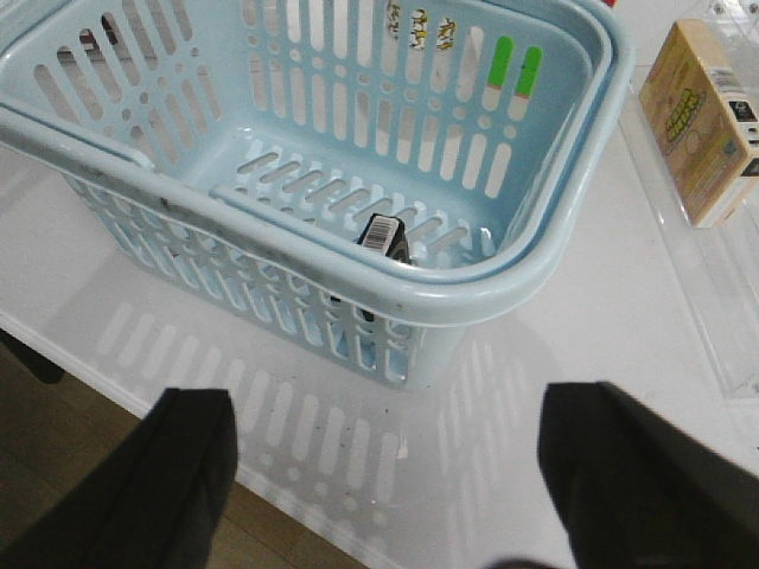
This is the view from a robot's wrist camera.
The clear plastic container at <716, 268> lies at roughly 45.6 cm from the camera.
